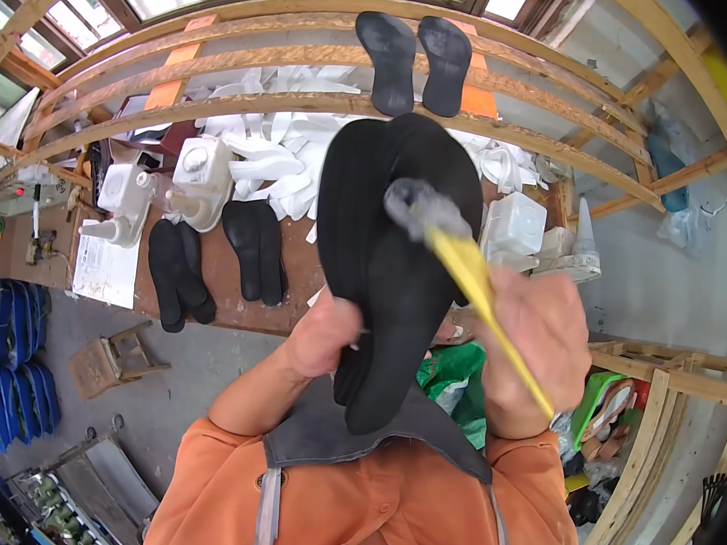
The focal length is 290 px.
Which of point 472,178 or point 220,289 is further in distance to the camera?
point 220,289

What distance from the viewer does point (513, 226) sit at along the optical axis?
55.3cm

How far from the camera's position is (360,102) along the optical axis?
320mm

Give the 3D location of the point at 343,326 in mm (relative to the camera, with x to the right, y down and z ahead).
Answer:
(-11, 29, 158)

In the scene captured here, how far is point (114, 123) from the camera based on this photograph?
0.29 meters

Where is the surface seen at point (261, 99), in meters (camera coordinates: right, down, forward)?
(-0.124, -0.221, 0.306)

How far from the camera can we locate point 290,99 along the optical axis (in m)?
0.31

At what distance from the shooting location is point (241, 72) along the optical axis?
623 millimetres

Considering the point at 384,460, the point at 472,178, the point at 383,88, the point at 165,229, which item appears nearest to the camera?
the point at 472,178

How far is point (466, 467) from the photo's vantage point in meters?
0.23

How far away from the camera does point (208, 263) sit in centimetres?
61.9

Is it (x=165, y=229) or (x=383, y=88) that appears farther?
(x=165, y=229)

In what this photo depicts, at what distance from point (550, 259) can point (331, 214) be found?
2.123 feet

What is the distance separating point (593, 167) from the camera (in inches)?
13.87

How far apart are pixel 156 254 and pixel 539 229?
87.7cm

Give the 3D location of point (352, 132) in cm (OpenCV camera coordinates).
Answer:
(-0.4, -6.7, 12.9)

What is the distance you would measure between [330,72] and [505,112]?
1.537 ft

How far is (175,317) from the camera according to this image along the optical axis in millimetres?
544

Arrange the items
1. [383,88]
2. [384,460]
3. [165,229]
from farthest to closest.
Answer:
1. [165,229]
2. [383,88]
3. [384,460]

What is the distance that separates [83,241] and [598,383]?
1.55 m

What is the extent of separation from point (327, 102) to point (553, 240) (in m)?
0.58

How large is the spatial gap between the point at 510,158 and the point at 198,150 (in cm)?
72.6
